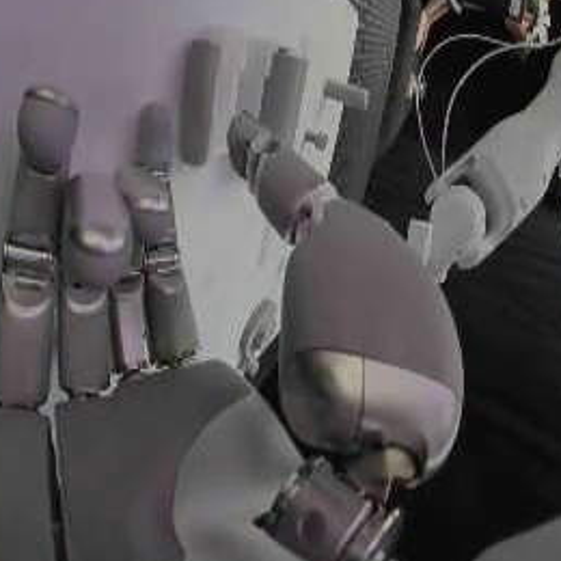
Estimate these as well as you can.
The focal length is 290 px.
**In the actual world, point (59, 9) is how far from point (180, 169) (cm)?**
9.0 centimeters

**is the block at (210, 96) more distant from the lens than point (59, 9)
Return a boolean.**
True

**How far off is the block at (210, 96) from point (186, 63) (cm)?**
1.8 centimeters

**Which is further into the scene, point (216, 266) or point (180, 169)?**
Point (216, 266)

**depth of point (214, 52)
In cm, please.**
12.1 centimeters

**What's the depth of point (186, 63) in this frame (cm)?**
11.8 centimeters

**What depth does the camera see point (251, 50) at (cm)?**
14.4 centimeters

